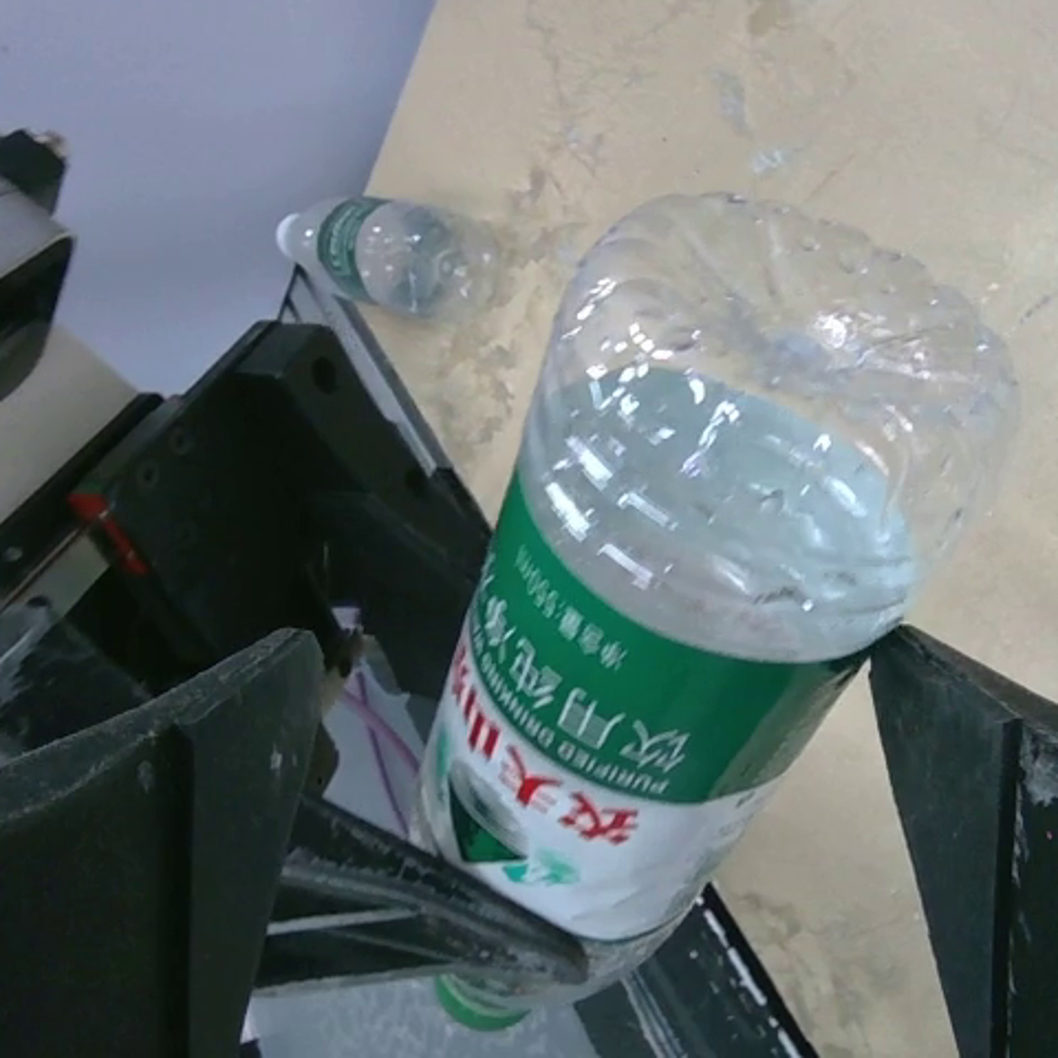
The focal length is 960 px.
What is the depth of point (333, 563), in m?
0.222
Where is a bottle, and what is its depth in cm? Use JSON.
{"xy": [408, 258], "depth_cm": 52.5}
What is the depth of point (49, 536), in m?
0.170
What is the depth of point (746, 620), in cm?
11.9
